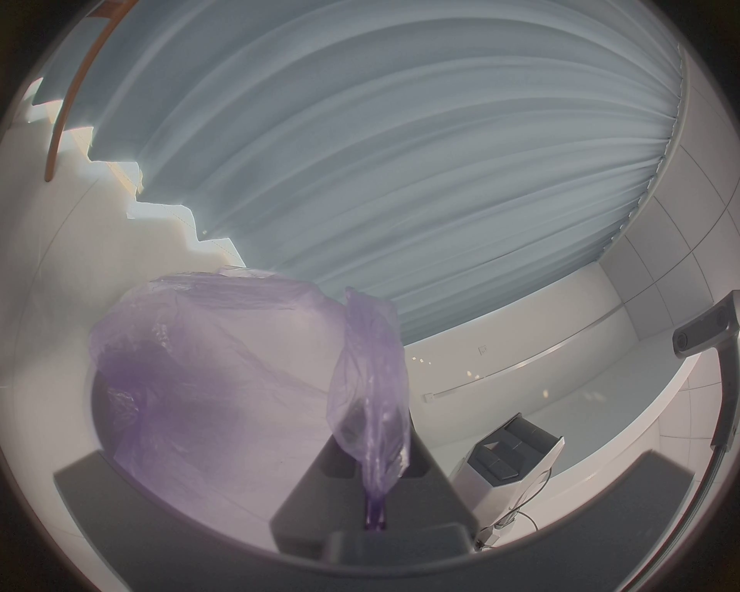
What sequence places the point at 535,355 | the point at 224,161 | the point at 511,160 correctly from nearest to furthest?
1. the point at 224,161
2. the point at 511,160
3. the point at 535,355

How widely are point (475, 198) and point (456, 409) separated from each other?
189.1 cm

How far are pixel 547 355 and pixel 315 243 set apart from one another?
87.52 inches

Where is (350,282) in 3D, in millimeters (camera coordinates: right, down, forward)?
(-92, -72, 931)

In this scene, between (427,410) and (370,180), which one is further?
(427,410)

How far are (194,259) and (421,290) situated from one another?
1023 millimetres

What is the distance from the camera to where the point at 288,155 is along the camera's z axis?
38.9 centimetres

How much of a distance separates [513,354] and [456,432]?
955 mm

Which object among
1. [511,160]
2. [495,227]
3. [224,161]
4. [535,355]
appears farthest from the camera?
[535,355]

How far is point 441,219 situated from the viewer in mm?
664

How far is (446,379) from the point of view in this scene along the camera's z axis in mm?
1816

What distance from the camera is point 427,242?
820 millimetres

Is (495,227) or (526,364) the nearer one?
(495,227)

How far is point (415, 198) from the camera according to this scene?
0.572 m

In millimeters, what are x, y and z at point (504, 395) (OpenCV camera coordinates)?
(1296, 939, 1581)

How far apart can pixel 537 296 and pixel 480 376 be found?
39.07 inches

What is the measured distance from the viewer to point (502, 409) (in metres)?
1.557

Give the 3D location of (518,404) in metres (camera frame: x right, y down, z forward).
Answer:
(1.441, 1.034, 1.505)

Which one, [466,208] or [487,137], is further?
[466,208]

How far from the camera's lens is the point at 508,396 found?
1.562m

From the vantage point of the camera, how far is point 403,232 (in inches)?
27.36

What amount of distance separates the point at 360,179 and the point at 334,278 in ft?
1.583

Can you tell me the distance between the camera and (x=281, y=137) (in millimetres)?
372
